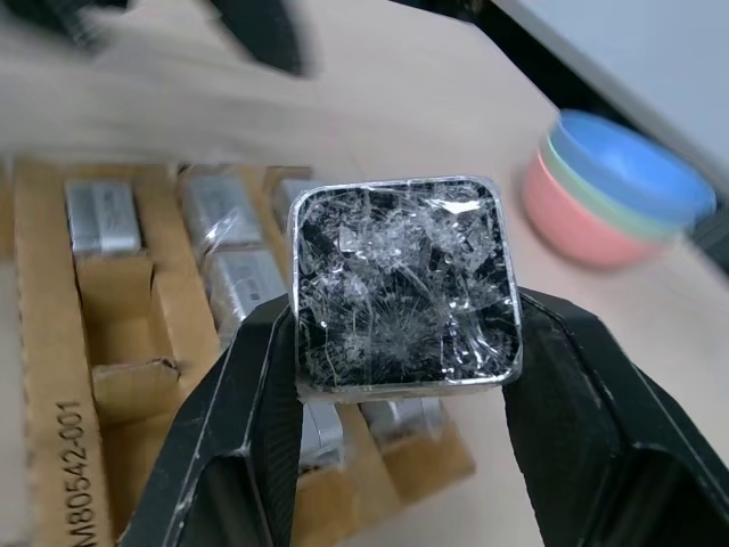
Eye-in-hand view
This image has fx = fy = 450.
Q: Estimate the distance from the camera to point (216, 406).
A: The distance between the lens and point (216, 406) is 64 mm.
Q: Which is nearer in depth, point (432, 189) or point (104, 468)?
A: In the depth comparison of point (432, 189) and point (104, 468), the closer one is point (432, 189).
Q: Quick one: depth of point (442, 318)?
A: In this image, the depth of point (442, 318) is roughly 80 mm.
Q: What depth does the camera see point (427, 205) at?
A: The distance between the lens and point (427, 205) is 88 mm.
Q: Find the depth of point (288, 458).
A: By my estimate, point (288, 458) is 76 mm from the camera.
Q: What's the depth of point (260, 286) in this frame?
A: The z-distance from the camera to point (260, 286) is 189 mm.
